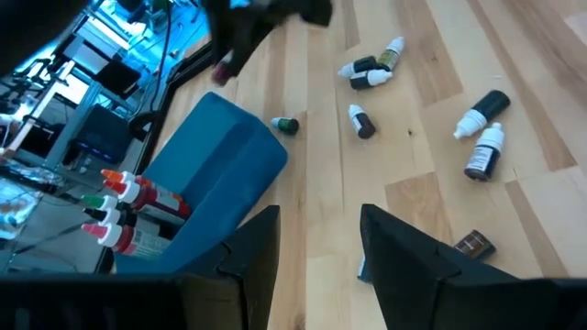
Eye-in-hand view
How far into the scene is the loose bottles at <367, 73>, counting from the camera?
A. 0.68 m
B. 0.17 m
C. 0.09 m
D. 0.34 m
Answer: D. 0.34 m
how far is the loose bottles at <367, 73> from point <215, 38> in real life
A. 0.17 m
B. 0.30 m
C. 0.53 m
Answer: A. 0.17 m
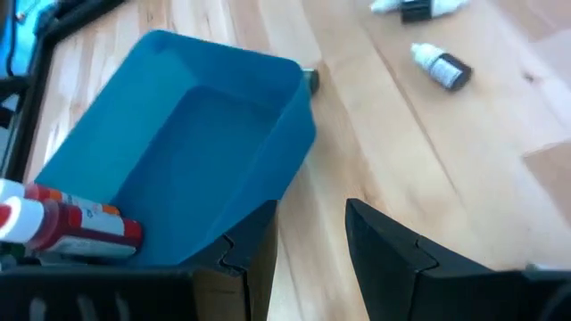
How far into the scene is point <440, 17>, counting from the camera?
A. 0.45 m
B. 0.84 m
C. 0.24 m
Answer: C. 0.24 m
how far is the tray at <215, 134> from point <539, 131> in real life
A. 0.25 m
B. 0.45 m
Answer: A. 0.25 m
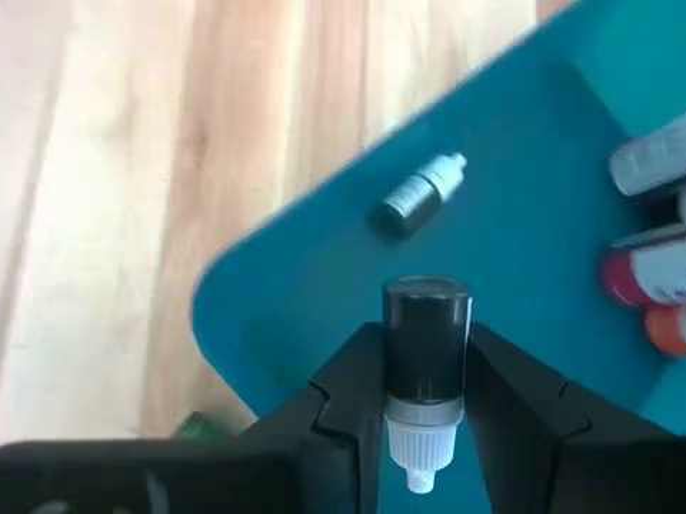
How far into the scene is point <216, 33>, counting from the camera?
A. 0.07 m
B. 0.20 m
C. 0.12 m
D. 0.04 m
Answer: B. 0.20 m
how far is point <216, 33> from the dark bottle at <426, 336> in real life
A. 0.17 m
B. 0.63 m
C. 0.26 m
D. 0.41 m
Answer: A. 0.17 m
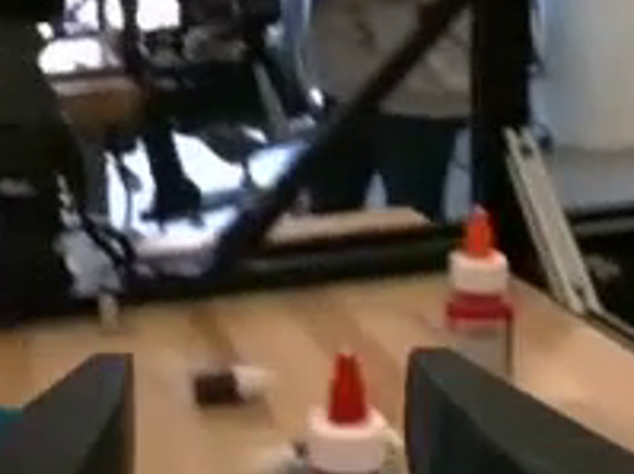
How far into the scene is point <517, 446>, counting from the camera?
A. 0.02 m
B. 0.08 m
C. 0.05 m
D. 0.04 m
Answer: B. 0.08 m
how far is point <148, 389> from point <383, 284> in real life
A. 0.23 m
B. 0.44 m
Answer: A. 0.23 m
